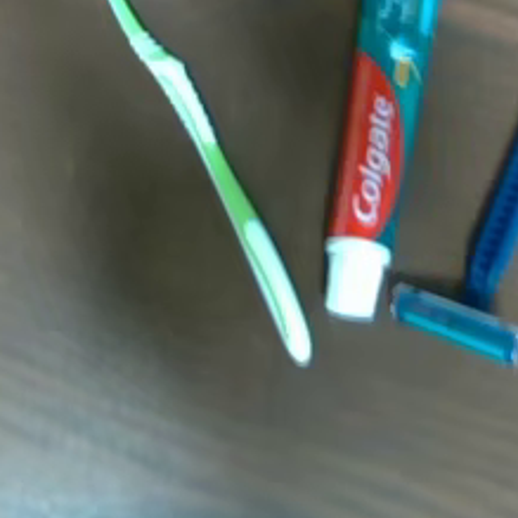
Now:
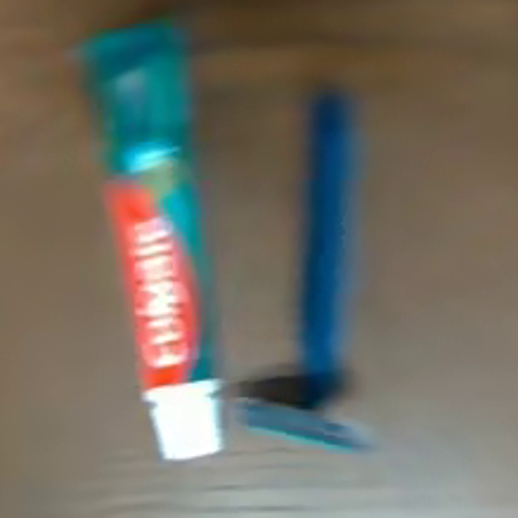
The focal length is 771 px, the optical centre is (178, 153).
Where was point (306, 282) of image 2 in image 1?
[486, 215]
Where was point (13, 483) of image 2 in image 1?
[155, 286]
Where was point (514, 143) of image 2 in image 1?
out of view
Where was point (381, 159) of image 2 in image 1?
out of view
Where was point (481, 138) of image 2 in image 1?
out of view
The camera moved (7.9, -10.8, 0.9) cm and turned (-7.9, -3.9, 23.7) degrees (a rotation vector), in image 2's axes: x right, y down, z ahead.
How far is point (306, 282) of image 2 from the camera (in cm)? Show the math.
Match in image 1: (486, 215)
Lens distortion: small
Without the rotation = (486, 215) rotated by (7.9, 3.9, -23.7) degrees = (527, -34)
Parallax in y = -34 − 282 = -316 px
Pixels from centre = -34 − 153 = -187 px
Depth = (focal length × move down − pixels from centre × move ahead) / parallax = (771 × (-10.8) − (-187) × 0.9) / (-316) = (-8326.8 − (-168.3)) / (-316) = -8158.5 / (-316) = 25.8 cm
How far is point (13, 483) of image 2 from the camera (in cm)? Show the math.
Match in image 1: (155, 286)
Lens distortion: small
Without the rotation = (155, 286) rotated by (7.9, 3.9, -23.7) degrees = (239, 169)
Parallax in y = 169 − 483 = -314 px
Pixels from centre = 169 − 153 = 16 px
Depth = (focal length × move down − pixels from centre × move ahead) / parallax = (771 × (-10.8) − 16 × 0.9) / (-314) = (-8326.8 − 14.4) / (-314) = -8341.2 / (-314) = 26.6 cm
